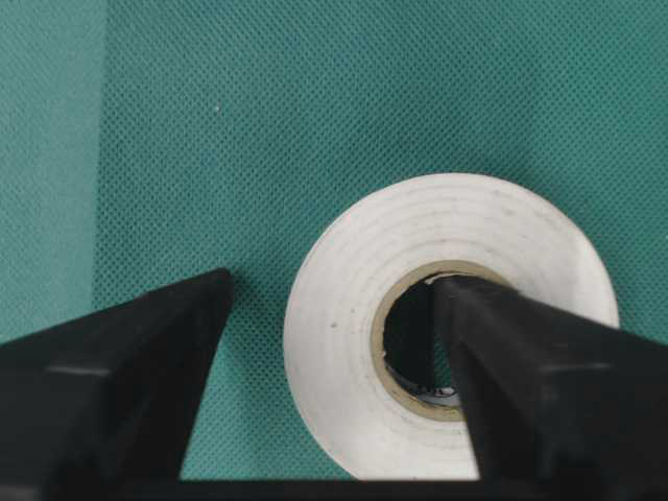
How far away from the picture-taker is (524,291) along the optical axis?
0.151 m

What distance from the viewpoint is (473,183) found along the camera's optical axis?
149mm

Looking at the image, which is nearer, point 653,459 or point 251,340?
point 653,459

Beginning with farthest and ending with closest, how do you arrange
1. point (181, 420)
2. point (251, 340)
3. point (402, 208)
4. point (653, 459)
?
point (251, 340) > point (402, 208) > point (181, 420) > point (653, 459)

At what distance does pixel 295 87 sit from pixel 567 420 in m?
0.111

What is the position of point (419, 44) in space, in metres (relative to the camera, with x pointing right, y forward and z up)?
(0.022, 0.166, 0.053)

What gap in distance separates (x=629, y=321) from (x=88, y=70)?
14.8 centimetres

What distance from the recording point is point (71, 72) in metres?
0.166

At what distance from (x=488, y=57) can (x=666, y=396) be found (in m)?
0.108

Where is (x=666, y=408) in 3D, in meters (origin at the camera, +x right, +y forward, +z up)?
(0.039, 0.079, -0.017)

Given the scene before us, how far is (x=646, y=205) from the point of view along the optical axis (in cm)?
16.8

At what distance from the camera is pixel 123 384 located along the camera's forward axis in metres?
0.095

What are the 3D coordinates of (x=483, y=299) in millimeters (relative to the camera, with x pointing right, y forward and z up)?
(27, 121, -7)

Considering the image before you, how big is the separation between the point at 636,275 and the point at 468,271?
0.049 m

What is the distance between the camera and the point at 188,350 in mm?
126

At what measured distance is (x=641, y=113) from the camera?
16.7 cm

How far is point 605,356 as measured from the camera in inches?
3.61

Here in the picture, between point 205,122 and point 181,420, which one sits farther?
point 205,122

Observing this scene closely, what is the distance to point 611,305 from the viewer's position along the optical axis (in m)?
0.151

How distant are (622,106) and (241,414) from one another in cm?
12.2

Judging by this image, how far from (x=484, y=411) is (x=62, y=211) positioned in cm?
11.2

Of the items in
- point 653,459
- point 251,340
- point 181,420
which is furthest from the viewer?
point 251,340

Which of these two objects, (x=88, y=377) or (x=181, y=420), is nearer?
(x=88, y=377)
